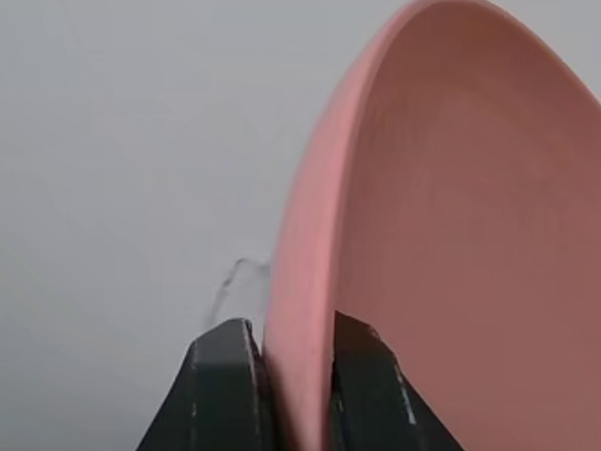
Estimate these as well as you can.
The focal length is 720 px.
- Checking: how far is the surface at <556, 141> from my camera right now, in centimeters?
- 19.2 cm
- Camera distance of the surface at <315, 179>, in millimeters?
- 88 mm
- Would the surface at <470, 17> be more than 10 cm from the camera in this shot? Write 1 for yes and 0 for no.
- 1
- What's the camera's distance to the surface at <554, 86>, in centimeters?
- 18.3 cm
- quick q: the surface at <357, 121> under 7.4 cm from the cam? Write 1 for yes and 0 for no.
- 0
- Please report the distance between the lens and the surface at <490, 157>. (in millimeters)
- 174 mm
